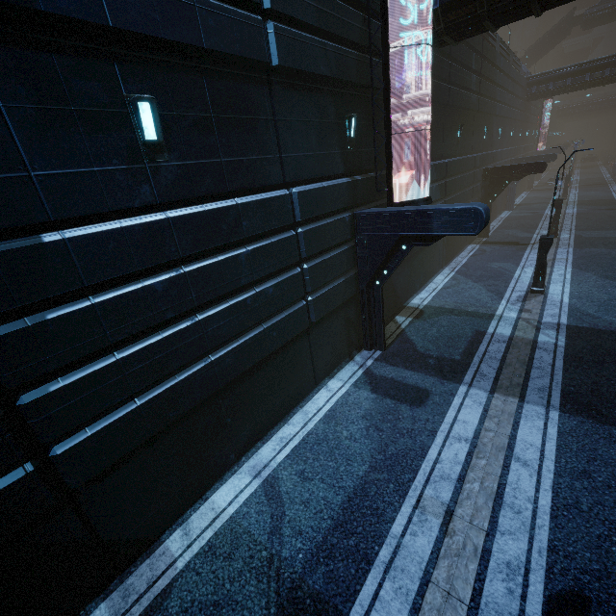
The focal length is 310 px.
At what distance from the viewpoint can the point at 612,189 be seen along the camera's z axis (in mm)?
35094

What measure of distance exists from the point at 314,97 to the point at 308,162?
5.08 feet

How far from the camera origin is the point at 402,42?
34.0 ft

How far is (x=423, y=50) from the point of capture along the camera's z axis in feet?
38.2

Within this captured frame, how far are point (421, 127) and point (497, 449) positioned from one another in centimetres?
1244

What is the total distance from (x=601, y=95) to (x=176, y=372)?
4215 inches

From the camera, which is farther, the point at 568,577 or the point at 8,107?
the point at 568,577

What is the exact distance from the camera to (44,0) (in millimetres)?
3629

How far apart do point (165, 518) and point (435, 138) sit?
17.2m

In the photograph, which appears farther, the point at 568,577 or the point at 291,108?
the point at 291,108

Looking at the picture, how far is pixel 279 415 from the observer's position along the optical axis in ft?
27.8

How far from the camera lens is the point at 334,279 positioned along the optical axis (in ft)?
31.3

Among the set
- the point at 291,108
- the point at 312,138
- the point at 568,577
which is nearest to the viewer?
the point at 568,577

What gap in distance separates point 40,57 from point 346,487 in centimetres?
853

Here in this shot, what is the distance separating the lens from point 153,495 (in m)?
5.88

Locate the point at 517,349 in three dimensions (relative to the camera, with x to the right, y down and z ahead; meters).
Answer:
(6.86, 1.37, 10.09)

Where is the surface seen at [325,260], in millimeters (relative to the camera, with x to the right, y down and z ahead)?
(506, -1354, 8750)

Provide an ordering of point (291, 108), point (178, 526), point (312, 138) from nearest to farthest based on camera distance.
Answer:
point (178, 526)
point (291, 108)
point (312, 138)

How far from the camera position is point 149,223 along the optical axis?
491 cm

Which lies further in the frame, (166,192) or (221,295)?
(221,295)

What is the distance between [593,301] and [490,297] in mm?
3562

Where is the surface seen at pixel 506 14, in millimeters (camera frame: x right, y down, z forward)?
(6614, -9754, 10250)

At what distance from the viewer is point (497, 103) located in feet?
73.2
